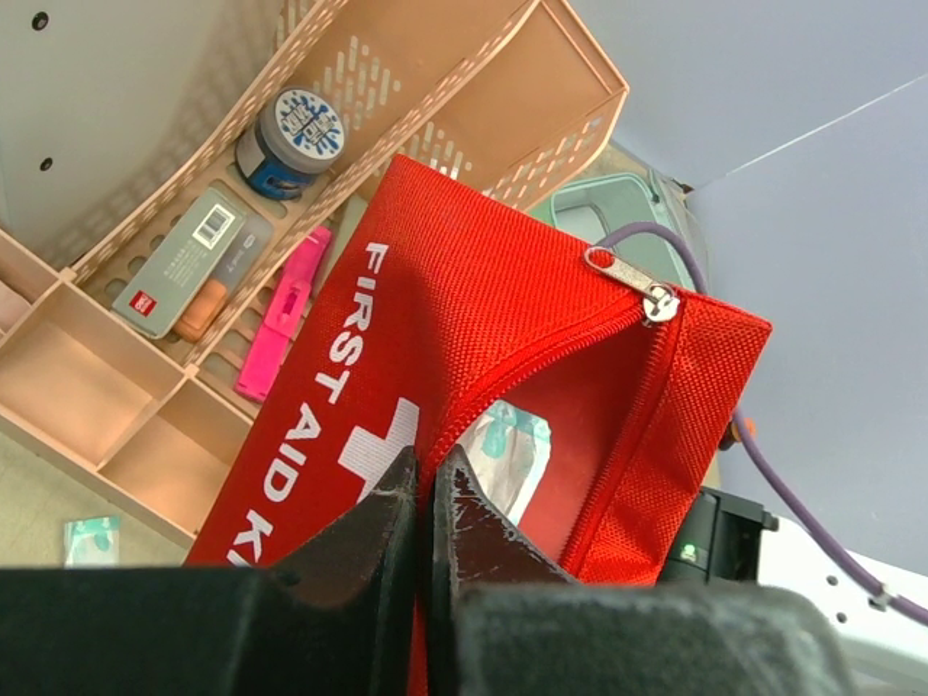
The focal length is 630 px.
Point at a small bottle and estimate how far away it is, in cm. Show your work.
Position in the image: (290, 145)
Endpoints: (249, 185), (329, 105)
Apparent size = √((329 - 249)² + (185 - 105)²) = 113 px
Actual size ≈ 9.0 cm
Depth = focal length × actual size / apparent size = 630 × 9.0 / 113 = 50.2 cm
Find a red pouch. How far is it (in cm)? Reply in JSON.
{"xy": [466, 315], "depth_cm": 14.6}
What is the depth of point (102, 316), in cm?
33.8
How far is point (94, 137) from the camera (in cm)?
32.5
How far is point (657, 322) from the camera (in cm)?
16.1
